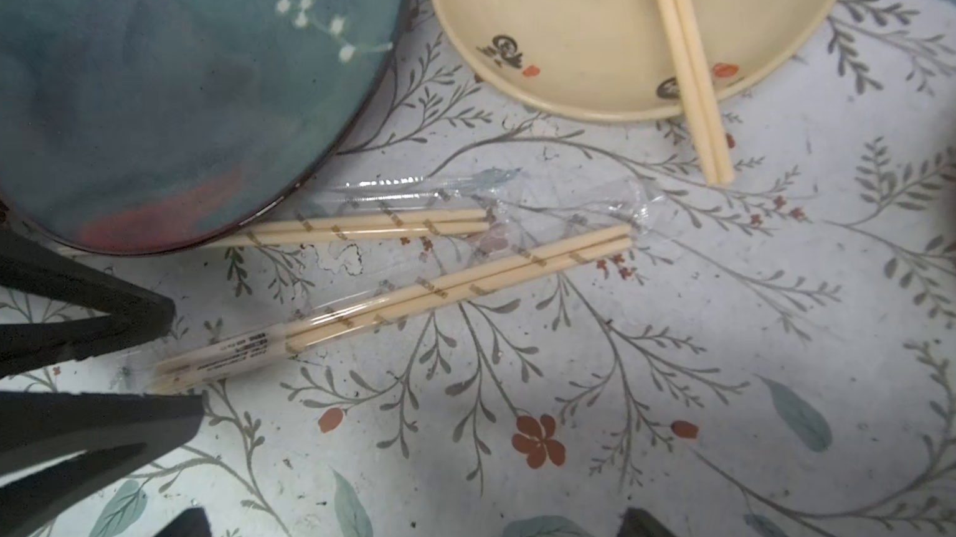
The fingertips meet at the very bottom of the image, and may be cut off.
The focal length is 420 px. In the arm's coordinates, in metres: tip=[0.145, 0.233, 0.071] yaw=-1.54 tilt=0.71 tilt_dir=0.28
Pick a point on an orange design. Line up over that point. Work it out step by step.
Orange design: at (535, 441)
Where the gripper would land: (453, 485)
Offset right in the image ≈ 0.029 m
Offset up in the image ≈ 0.015 m
Image right, in the arm's axes = (cos(yaw), sin(yaw)) = (cos(-1.54), sin(-1.54)) = (0.031, -1.000)
Image up, in the arm's axes = (-sin(yaw), cos(yaw)) = (1.000, 0.031)
Move = offset right · image right + offset up · image up = 0.029 · (0.031, -1.000) + 0.015 · (1.000, 0.031) = (0.016, -0.029) m
Target = tip + move = (0.145, 0.233) + (0.016, -0.029) = (0.161, 0.204) m
Length of the move = √(0.016² + (-0.029)²) = 0.033 m
Lined up before moving (within 0.02 m)? 0.033 ≥ 0.02, so no
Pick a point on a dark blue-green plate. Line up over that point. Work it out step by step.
Dark blue-green plate: at (174, 70)
Where the gripper would land: (453, 485)
Offset right in the image ≈ -0.127 m
Offset up in the image ≈ 0.168 m
Image right, in the arm's axes = (cos(yaw), sin(yaw)) = (cos(-1.54), sin(-1.54)) = (0.031, -1.000)
Image up, in the arm's axes = (-sin(yaw), cos(yaw)) = (1.000, 0.031)
Move = offset right · image right + offset up · image up = -0.127 · (0.031, -1.000) + 0.168 · (1.000, 0.031) = (0.164, 0.132) m
Target = tip + move = (0.145, 0.233) + (0.164, 0.132) = (0.309, 0.365) m
Length of the move = √(0.164² + 0.132²) = 0.211 m
Lined up before moving (within 0.02 m)? 0.211 ≥ 0.02, so no
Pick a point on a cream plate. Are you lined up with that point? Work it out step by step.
Cream plate: at (543, 3)
Where the gripper would land: (453, 485)
Offset right in the image ≈ 0.042 m
Offset up in the image ≈ 0.180 m
Image right, in the arm's axes = (cos(yaw), sin(yaw)) = (cos(-1.54), sin(-1.54)) = (0.031, -1.000)
Image up, in the arm's axes = (-sin(yaw), cos(yaw)) = (1.000, 0.031)
Move = offset right · image right + offset up · image up = 0.042 · (0.031, -1.000) + 0.180 · (1.000, 0.031) = (0.181, -0.036) m
Target = tip + move = (0.145, 0.233) + (0.181, -0.036) = (0.326, 0.197) m
Length of the move = √(0.181² + (-0.036)²) = 0.185 m
Lined up (within 0.02 m)? 0.185 ≥ 0.02, so no
